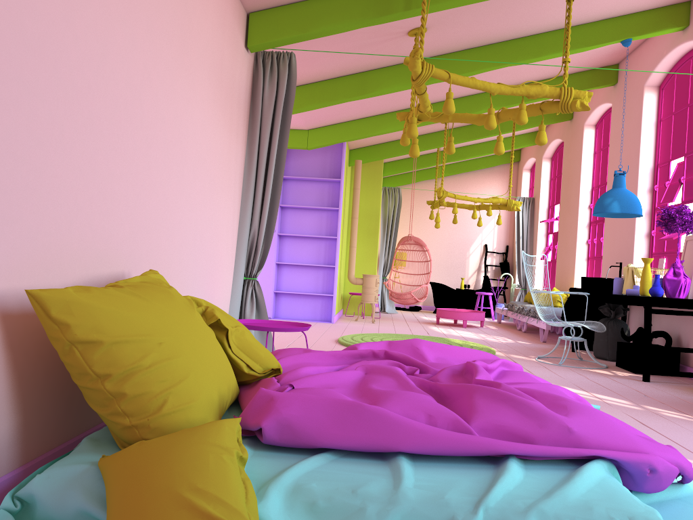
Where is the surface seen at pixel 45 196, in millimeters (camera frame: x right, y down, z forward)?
(-1094, -255, 2183)

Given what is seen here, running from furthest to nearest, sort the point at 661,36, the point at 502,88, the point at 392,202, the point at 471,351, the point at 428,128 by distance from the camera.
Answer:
1. the point at 392,202
2. the point at 428,128
3. the point at 661,36
4. the point at 502,88
5. the point at 471,351

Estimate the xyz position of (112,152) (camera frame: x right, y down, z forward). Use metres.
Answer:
(-1.05, -0.51, 2.69)

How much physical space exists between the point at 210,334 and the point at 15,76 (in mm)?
1155

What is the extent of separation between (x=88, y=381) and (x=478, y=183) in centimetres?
1390

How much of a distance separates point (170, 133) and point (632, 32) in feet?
18.6

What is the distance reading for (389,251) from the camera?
1319cm

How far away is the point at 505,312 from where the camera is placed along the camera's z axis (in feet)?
37.9

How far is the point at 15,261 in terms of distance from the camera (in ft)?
6.65

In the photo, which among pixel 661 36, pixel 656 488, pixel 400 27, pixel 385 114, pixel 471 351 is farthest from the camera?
pixel 385 114

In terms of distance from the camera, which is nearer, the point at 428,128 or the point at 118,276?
the point at 118,276

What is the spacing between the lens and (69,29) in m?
2.27

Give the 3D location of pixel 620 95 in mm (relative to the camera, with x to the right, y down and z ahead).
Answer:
(3919, -2458, 8592)

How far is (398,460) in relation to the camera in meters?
2.06

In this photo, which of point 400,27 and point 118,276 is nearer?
point 118,276

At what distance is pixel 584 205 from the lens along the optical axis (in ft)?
33.2

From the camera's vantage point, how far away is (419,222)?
15080 millimetres

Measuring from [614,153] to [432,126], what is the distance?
9.94ft

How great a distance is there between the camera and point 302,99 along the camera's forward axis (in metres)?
6.93

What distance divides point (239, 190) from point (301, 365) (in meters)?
2.43

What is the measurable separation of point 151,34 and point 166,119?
456mm

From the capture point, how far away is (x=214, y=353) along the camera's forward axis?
2365 millimetres

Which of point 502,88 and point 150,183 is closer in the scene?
point 150,183
